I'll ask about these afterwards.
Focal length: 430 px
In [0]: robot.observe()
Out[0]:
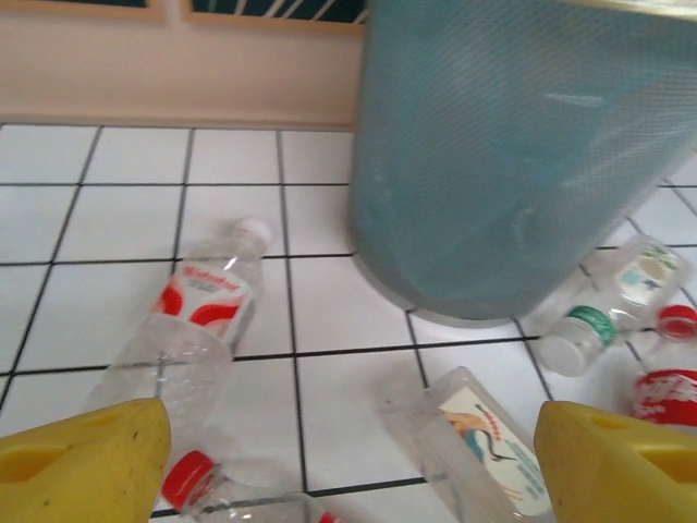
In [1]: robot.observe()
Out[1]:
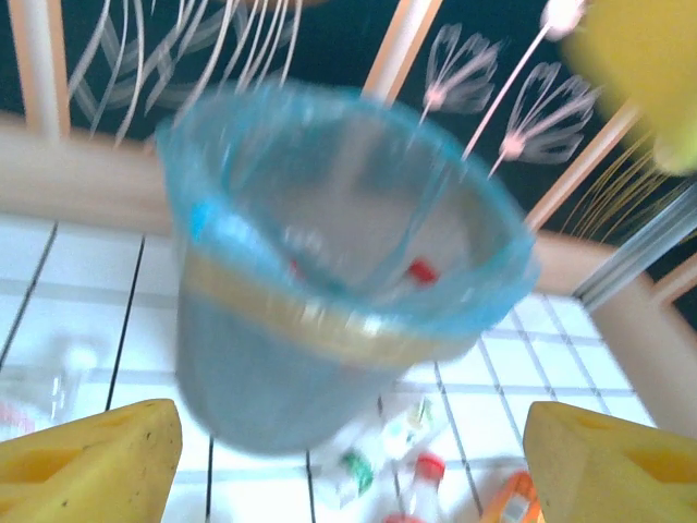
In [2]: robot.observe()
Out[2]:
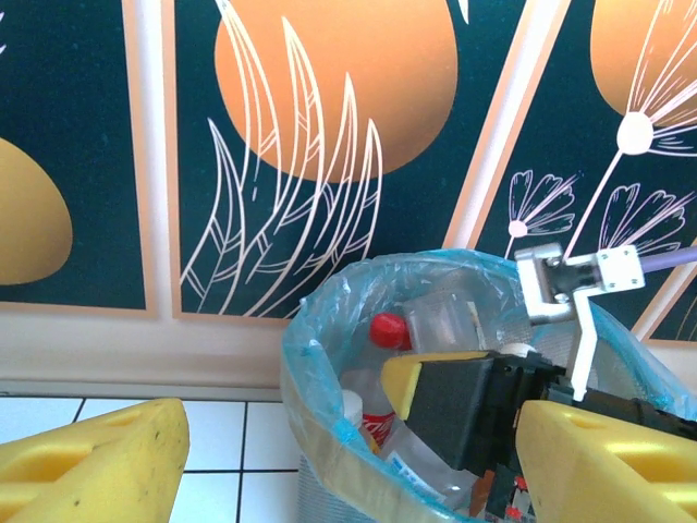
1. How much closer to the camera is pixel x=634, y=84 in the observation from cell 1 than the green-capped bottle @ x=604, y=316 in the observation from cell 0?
10.6 inches
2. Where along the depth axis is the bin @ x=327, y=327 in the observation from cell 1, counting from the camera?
roughly 8.8 inches
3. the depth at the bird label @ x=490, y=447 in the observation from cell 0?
roughly 9.9 inches
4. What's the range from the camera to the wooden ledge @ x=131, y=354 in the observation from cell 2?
roughly 22.2 inches
